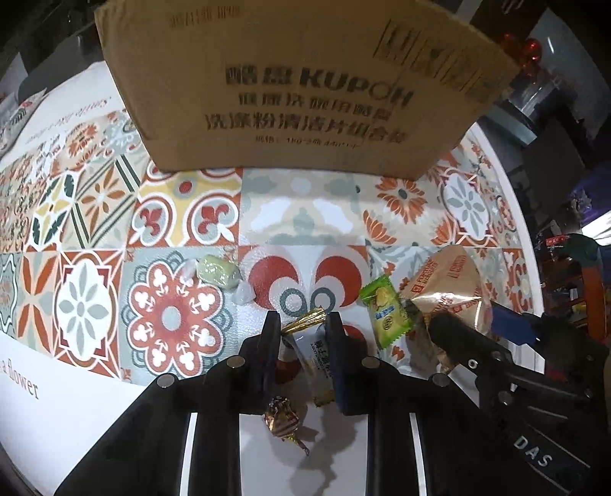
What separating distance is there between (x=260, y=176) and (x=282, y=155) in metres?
0.025

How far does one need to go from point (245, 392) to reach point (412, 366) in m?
0.130

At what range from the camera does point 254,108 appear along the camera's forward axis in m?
0.112

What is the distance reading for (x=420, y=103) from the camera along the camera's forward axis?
4.11 inches

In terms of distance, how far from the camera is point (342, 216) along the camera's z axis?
173 millimetres

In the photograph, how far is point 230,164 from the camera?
16.4 cm

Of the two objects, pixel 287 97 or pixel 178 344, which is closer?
pixel 287 97

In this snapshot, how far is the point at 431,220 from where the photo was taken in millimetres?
187

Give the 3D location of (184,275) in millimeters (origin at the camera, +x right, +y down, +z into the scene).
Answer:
(-79, 11, 143)

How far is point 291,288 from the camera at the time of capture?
152 mm

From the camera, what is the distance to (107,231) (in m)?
0.141

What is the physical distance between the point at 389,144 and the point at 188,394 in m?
0.184

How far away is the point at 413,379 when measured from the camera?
69 mm

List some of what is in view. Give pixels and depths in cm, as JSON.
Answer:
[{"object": "white snack bar", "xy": [314, 355], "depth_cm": 11.9}]

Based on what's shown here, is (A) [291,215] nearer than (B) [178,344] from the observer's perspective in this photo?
No

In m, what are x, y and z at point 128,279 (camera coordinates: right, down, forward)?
(-0.125, 0.014, 0.135)

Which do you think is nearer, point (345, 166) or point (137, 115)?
point (137, 115)

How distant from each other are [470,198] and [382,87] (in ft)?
0.604
